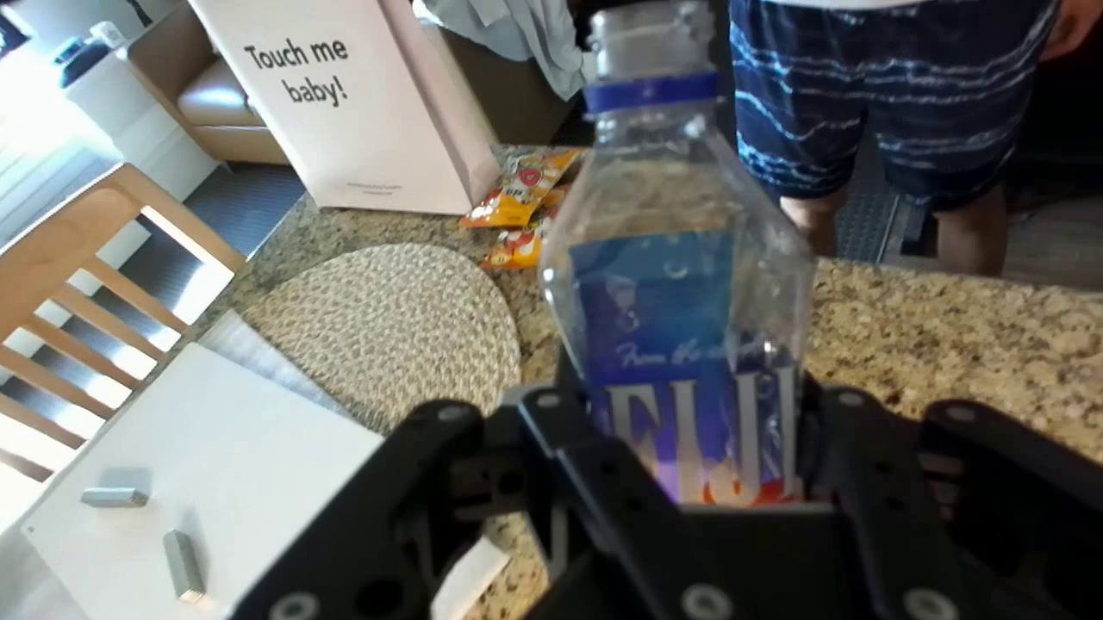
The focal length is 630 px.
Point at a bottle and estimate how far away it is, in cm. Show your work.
Position in the image: (679, 263)
Endpoints: (546, 239), (813, 262)
Size in pixels = √((813 - 546)² + (262 - 239)²) = 268 px
Physical size ≈ 5.5 cm
Distance = focal length · physical size / size in pixels = 630 · 5.5 / 268 = 12.9 cm
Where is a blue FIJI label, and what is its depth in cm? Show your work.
Position in the image: (691, 399)
Endpoints: (586, 380), (789, 360)
Size in pixels = √((789 - 586)² + (380 - 360)²) = 204 px
Physical size ≈ 4.2 cm
Distance = focal length · physical size / size in pixels = 630 · 4.2 / 204 = 13.0 cm
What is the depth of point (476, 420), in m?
0.118
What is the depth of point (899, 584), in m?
0.072
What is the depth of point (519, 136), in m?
2.051
